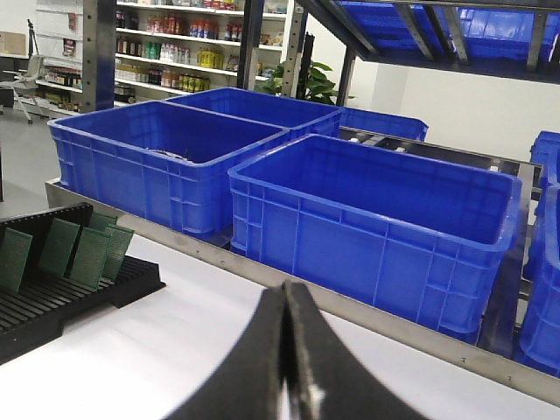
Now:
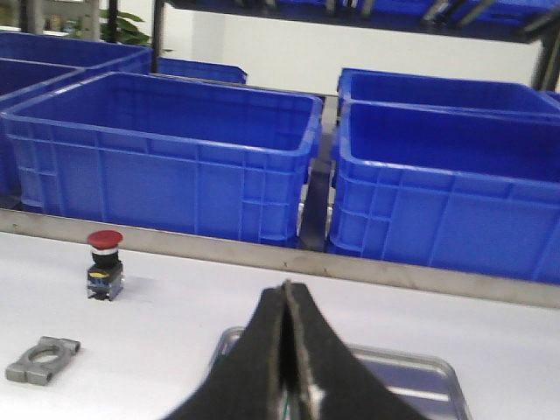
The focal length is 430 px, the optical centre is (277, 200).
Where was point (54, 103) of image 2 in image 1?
[266, 163]
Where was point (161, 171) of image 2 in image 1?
[350, 241]
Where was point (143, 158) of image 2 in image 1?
[336, 227]
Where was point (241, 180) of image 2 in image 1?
[429, 264]
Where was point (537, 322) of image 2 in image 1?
out of view
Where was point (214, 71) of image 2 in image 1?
[395, 123]
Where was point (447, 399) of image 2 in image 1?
out of view
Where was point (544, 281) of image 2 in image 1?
out of view
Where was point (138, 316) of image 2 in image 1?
hidden
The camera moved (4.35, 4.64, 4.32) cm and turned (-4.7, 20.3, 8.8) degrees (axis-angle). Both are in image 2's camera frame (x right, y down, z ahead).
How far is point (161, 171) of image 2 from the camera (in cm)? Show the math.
Same point in image 1: (350, 241)
Lens distortion: small
With the camera's turn undone = (350, 241) rotated by (4.7, -20.3, -8.8) degrees = (199, 206)
Shift in x = 199 - 161 = 38 px
Pixels from centre = 199 - 277 = -78 px
Depth = (focal length · move right - pixels from centre · move ahead) / shift = (430 · 4.35 - (-78) · 4.32) / 38 = (1870.5 - (-336.96)) / 38 = 2207.46 / 38 = 58.1 cm
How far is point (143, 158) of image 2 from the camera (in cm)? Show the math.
Same point in image 1: (336, 227)
Lens distortion: small
With the camera's turn undone = (336, 227) rotated by (4.7, -20.3, -8.8) degrees = (183, 194)
Shift in x = 183 - 143 = 40 px
Pixels from centre = 183 - 277 = -94 px
Depth = (focal length · move right - pixels from centre · move ahead) / shift = (430 · 4.35 - (-94) · 4.32) / 40 = (1870.5 - (-406.08)) / 40 = 2276.58 / 40 = 56.9 cm
